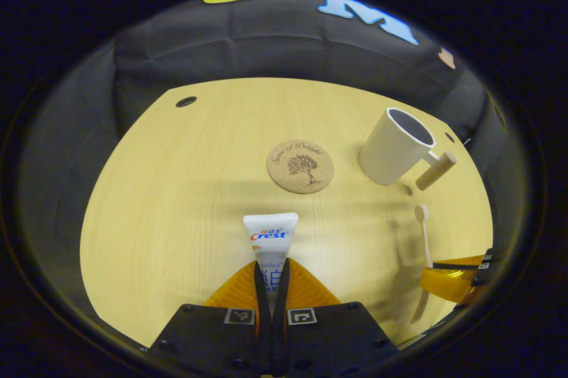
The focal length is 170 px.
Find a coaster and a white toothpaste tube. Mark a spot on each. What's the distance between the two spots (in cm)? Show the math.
Coaster: pixel (301, 169), depth ~ 22.1 cm
White toothpaste tube: pixel (270, 227), depth ~ 16.0 cm
Offset across the image ~ 8.4 cm
Depth offset = 22.1 - 16.0 = 6.1 cm
Distance = sqrt(offset across the image**2 + depth offset**2) = sqrt(8.4**2 + 6.1**2) = 10.4 cm
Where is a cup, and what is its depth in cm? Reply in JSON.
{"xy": [399, 145], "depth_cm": 14.7}
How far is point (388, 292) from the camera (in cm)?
13.4
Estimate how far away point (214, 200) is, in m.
0.196
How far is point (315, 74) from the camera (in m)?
0.506
